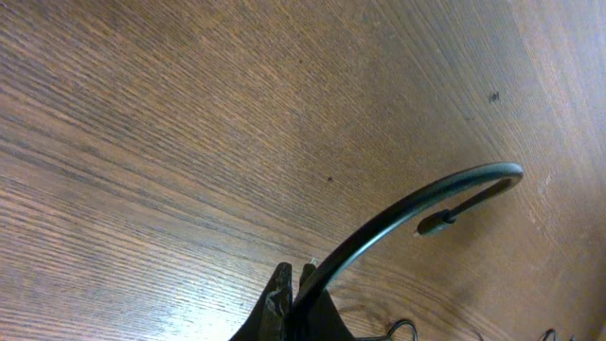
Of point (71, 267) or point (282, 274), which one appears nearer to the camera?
point (282, 274)

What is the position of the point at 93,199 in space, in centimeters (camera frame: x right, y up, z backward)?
(-9.0, -1.2, -13.0)

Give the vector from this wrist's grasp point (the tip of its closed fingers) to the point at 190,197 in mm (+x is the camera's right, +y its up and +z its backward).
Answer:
(-55, 21, -57)

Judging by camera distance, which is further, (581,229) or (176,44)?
(581,229)

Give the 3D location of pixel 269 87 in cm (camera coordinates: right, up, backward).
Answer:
(-1.8, 4.4, -16.1)

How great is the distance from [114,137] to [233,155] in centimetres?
5.3

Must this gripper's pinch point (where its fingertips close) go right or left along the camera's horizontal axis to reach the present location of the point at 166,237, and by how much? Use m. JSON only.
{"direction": "left", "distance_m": 0.066}

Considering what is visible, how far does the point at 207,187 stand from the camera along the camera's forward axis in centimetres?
15.5

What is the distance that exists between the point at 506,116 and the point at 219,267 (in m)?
0.29

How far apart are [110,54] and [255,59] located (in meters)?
0.06

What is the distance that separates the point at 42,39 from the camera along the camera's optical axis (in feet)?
0.36

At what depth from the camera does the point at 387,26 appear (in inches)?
7.58

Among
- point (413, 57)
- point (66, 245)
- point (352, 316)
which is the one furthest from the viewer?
point (352, 316)

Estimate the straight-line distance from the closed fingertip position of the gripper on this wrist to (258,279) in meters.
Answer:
0.10

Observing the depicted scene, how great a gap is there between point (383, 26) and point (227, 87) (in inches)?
4.25

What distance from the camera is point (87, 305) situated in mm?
138

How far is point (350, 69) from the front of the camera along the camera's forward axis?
18.5 cm

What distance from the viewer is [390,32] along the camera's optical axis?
7.69 inches

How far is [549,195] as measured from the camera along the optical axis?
39.2 centimetres

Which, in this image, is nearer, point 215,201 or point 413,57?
point 215,201

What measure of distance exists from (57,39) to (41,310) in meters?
0.11

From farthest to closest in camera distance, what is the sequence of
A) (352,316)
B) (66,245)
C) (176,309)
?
(352,316) → (176,309) → (66,245)

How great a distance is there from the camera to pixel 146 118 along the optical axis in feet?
0.44

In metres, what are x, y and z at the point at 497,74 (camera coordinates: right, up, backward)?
(0.171, 0.086, -0.269)

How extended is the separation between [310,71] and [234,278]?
0.408 ft

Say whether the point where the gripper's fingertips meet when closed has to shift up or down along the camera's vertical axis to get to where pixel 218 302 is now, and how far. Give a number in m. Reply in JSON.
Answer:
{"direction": "down", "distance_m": 0.041}

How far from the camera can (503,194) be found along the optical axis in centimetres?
32.5
